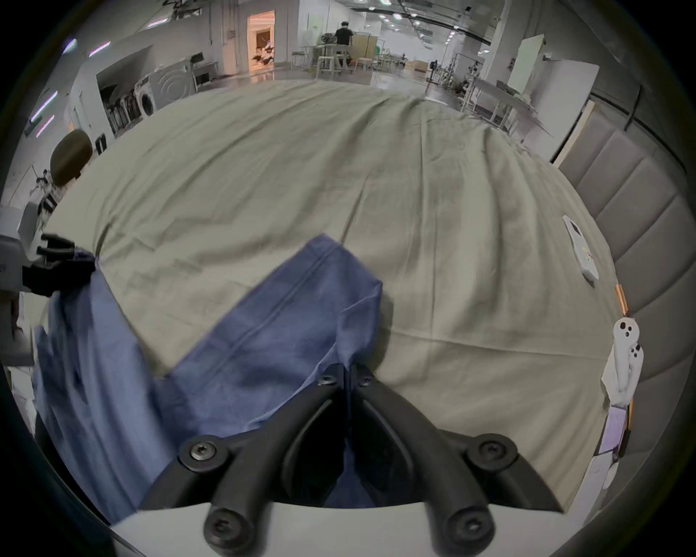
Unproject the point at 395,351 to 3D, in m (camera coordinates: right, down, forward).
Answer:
(0.028, 0.043, 0.114)

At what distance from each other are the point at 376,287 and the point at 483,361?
92 mm

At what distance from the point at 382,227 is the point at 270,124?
0.257 m

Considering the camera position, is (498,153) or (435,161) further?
(498,153)

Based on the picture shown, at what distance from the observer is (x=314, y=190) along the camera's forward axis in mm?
170

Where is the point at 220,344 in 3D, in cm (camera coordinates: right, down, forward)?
(-7.6, 3.9, 10.3)

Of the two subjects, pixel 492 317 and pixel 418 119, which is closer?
pixel 492 317

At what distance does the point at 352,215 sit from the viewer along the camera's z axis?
159mm

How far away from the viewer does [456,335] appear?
0.399 ft

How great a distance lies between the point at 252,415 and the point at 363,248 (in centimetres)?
12.8

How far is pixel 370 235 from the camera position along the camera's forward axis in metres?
0.152

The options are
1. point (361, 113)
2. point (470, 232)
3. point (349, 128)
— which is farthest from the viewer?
point (361, 113)

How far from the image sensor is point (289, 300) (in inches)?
4.67

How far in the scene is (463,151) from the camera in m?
0.261

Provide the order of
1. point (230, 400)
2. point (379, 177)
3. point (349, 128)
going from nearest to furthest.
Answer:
point (230, 400)
point (379, 177)
point (349, 128)

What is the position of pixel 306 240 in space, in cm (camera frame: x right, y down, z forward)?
(-3.1, -2.8, 14.5)

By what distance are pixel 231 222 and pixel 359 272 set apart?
0.367ft

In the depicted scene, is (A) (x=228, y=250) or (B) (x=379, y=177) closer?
(A) (x=228, y=250)

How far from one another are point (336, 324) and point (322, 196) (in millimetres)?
111

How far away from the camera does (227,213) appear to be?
5.95 inches

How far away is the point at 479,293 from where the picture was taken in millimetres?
138

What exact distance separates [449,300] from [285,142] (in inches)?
9.86

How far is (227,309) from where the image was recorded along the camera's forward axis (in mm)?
114
